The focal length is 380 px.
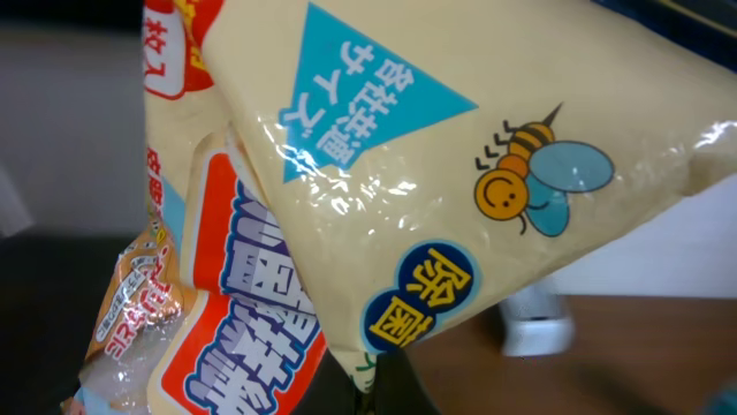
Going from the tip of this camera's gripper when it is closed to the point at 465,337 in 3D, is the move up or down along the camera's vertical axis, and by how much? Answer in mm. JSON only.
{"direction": "down", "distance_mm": 181}

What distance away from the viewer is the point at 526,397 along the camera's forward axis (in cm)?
54.9

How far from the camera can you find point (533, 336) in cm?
58.2

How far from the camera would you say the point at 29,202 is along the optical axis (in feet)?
1.828

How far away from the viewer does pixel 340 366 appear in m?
0.069

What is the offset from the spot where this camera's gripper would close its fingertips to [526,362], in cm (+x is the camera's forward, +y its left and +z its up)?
(50.3, -25.4, -21.4)

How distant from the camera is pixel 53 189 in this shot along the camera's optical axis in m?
0.546

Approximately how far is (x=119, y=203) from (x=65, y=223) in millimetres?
103

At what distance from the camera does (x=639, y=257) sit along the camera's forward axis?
2.303ft

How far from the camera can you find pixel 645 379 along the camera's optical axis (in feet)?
1.956

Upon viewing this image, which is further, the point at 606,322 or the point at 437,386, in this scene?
the point at 606,322

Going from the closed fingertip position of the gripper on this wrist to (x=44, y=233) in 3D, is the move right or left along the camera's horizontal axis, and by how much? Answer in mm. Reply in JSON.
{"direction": "left", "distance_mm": 522}

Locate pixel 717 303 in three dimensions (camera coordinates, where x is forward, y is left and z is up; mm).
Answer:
(762, -717, -196)

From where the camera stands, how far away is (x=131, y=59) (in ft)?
1.485

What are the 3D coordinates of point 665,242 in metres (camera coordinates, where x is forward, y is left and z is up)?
(0.681, -0.544, -0.063)

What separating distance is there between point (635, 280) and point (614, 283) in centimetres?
4.2

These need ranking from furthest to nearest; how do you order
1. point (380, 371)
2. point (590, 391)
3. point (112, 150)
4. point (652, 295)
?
point (652, 295) > point (590, 391) > point (112, 150) > point (380, 371)

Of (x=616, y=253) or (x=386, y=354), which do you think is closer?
(x=386, y=354)

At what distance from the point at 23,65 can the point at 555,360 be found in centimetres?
85.2

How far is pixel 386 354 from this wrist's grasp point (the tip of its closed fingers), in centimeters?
2.3

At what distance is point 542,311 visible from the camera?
594mm

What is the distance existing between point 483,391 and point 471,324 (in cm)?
12.0

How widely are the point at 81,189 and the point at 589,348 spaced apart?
2.790 feet

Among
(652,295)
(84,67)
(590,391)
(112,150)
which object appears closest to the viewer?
(84,67)

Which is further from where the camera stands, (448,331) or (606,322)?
(606,322)

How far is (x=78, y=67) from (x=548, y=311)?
0.740m

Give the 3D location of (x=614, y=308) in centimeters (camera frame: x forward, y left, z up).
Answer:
(71.5, -47.2, -19.2)
